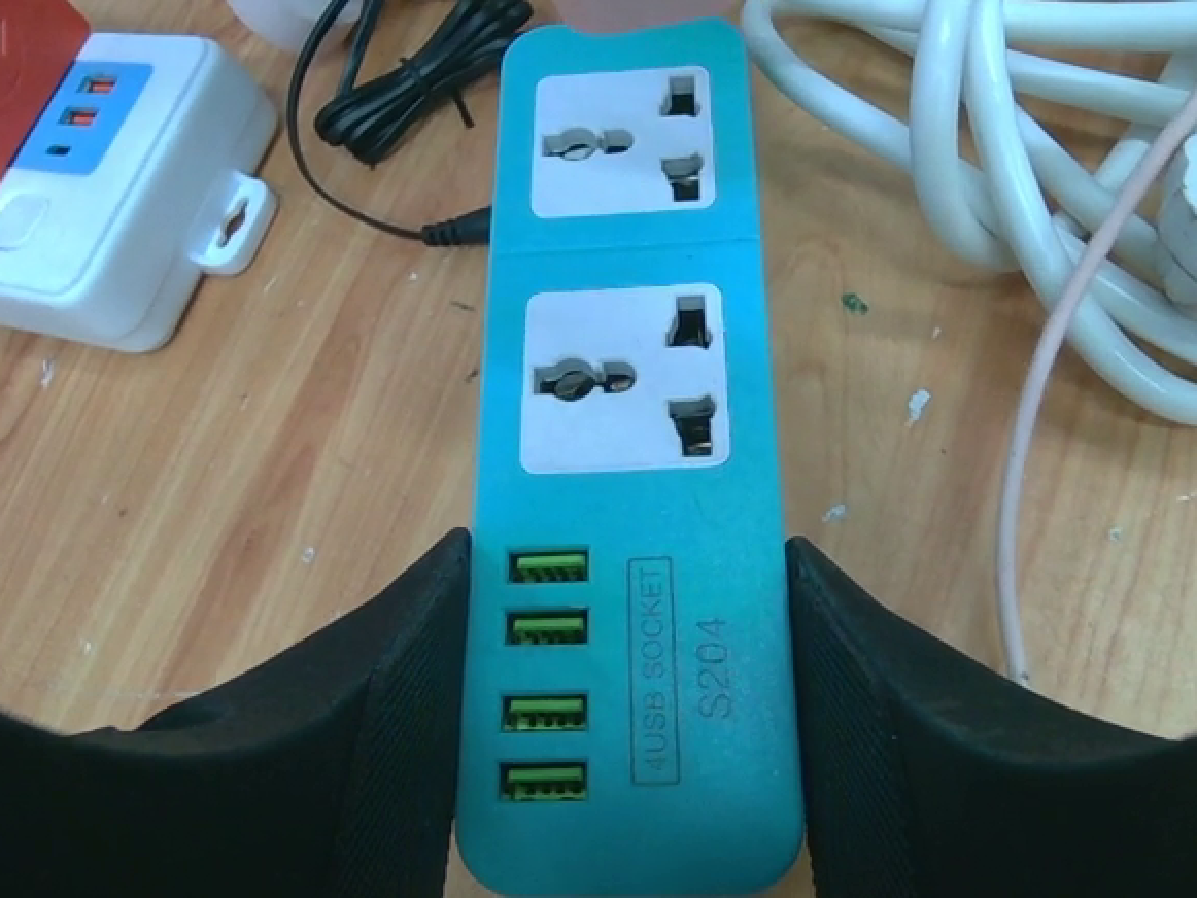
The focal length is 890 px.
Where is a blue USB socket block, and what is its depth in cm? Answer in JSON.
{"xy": [631, 800], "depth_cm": 11.7}
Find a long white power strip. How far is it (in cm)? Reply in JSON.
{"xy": [128, 211], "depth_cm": 20.5}
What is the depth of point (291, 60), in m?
0.25
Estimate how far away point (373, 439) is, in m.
0.20
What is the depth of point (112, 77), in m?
0.22
